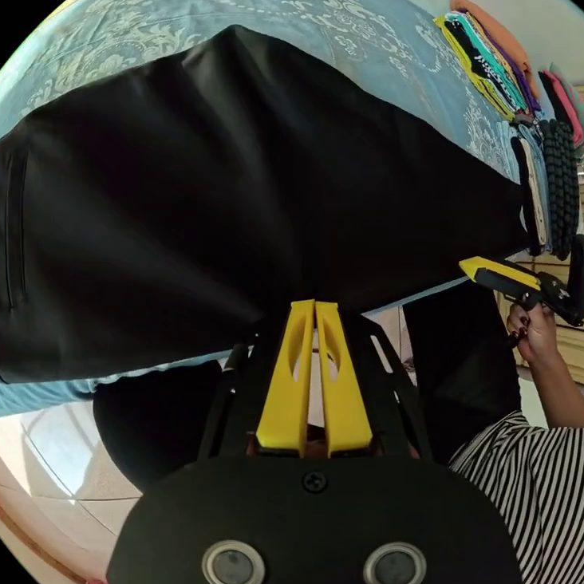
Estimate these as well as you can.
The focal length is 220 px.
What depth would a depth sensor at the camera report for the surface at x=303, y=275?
0.219 meters

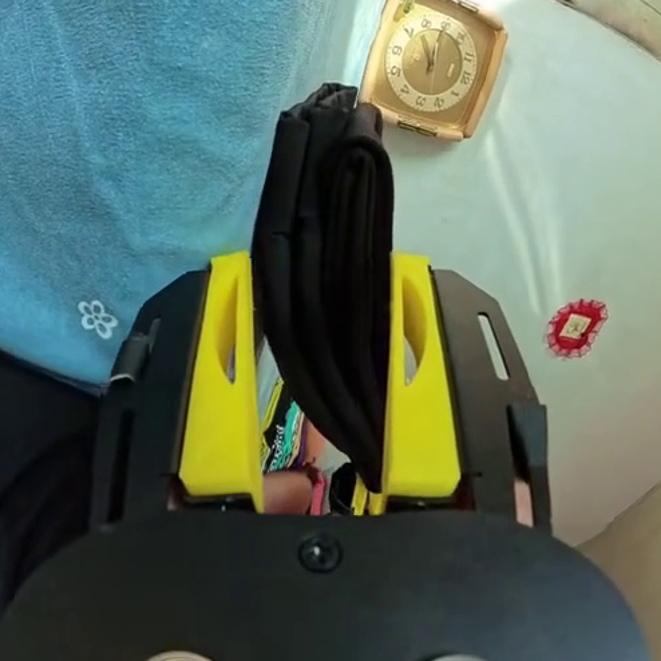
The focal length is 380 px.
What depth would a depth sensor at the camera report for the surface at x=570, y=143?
1.035 meters

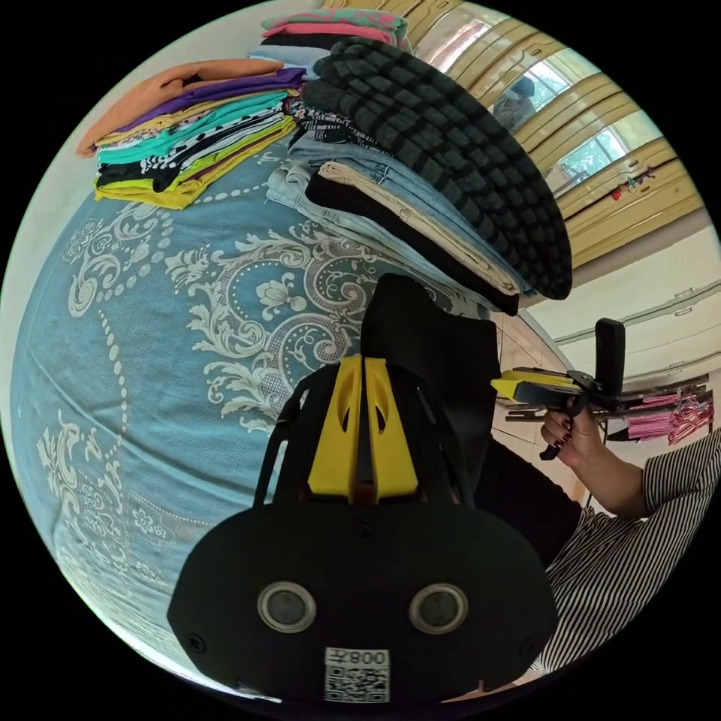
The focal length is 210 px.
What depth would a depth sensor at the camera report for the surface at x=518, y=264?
0.205 meters

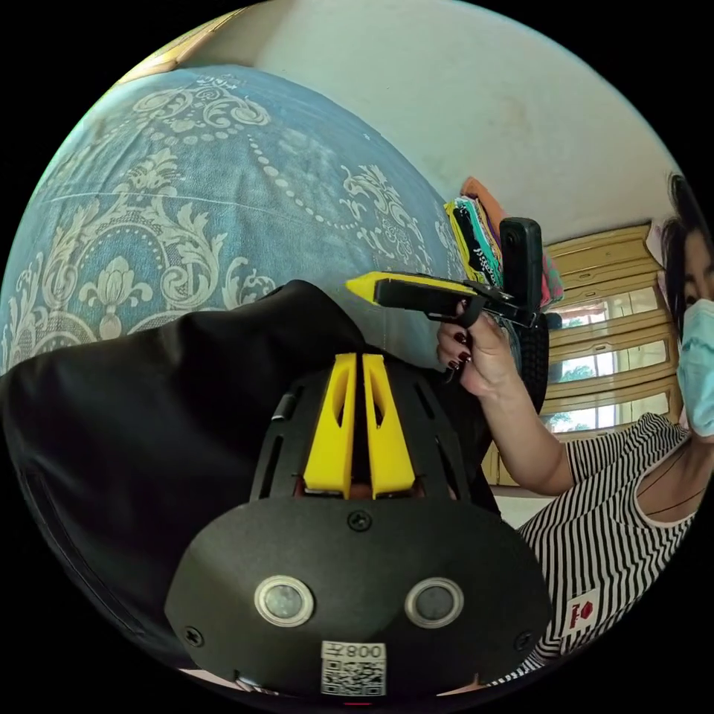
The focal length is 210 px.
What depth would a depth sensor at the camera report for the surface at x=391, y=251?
0.333 meters

